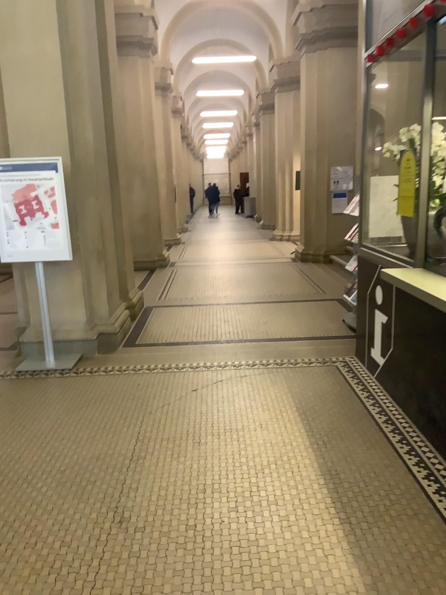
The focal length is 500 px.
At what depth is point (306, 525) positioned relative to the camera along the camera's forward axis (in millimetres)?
2250

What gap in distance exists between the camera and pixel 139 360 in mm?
4480

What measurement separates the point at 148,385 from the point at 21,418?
961 millimetres

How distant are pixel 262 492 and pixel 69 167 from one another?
3.35m

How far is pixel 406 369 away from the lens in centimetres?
326

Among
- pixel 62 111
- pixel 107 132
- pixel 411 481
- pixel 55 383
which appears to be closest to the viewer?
pixel 411 481

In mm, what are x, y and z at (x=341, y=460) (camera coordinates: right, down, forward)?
(668, 947, 2771)

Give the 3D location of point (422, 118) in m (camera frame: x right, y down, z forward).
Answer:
(1.17, -1.00, 2.89)

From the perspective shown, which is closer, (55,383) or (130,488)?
(130,488)

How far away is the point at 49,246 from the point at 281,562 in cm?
320

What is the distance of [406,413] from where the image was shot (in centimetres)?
321

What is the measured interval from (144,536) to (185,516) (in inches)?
8.8

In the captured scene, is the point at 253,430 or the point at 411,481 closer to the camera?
the point at 411,481

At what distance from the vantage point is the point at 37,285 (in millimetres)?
4375

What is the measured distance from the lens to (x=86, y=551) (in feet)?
7.02

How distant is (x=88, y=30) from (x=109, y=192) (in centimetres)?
144

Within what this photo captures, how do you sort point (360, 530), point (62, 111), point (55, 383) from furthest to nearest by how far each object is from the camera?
point (62, 111) → point (55, 383) → point (360, 530)

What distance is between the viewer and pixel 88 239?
475 cm

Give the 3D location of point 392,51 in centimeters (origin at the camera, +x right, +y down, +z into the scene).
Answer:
(113, -159, 329)

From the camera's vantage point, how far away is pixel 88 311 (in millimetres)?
4918

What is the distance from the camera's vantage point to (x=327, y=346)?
4.66 m

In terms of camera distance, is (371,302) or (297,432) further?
(371,302)

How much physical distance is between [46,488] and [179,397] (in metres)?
1.27
